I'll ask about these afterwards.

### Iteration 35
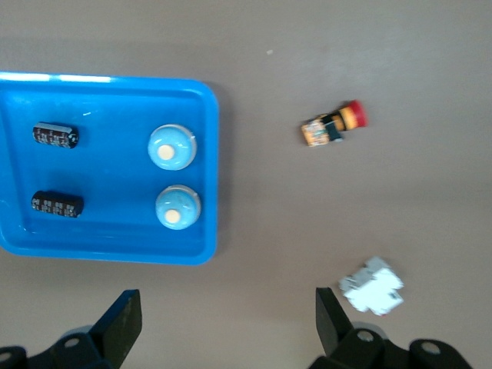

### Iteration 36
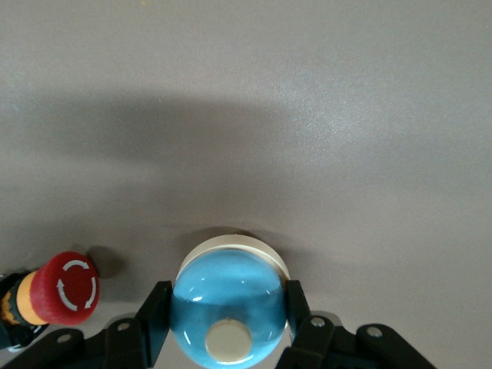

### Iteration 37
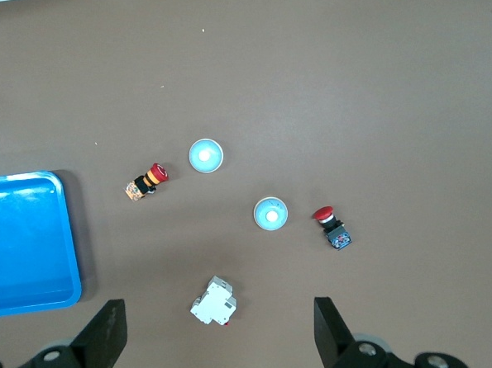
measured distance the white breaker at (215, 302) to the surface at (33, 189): 41.1 centimetres
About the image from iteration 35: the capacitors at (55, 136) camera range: 39.0 centimetres
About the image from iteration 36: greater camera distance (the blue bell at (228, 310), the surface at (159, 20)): The surface at (159, 20)
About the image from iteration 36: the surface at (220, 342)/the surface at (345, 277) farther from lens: The surface at (345, 277)
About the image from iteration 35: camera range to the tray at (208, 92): 36.5 centimetres
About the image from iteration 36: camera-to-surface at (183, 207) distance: 16.6 centimetres
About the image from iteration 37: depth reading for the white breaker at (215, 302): 59.2 centimetres
